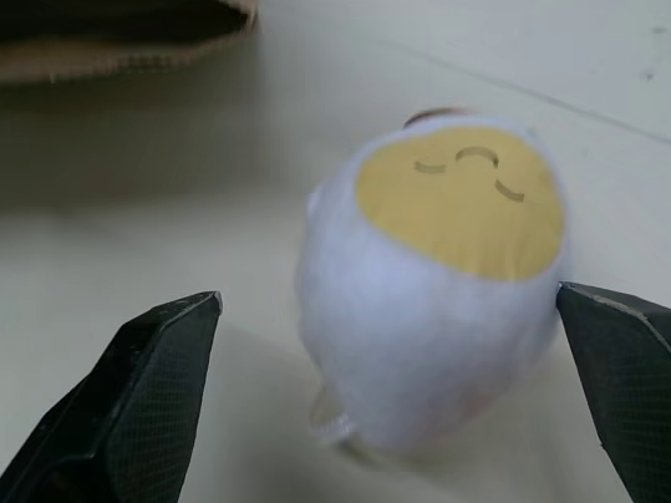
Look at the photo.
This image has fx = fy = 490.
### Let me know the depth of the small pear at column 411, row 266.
I'd need a view that shows the small pear, and this one doesn't.

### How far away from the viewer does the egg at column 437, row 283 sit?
I'd estimate 8.6 cm.

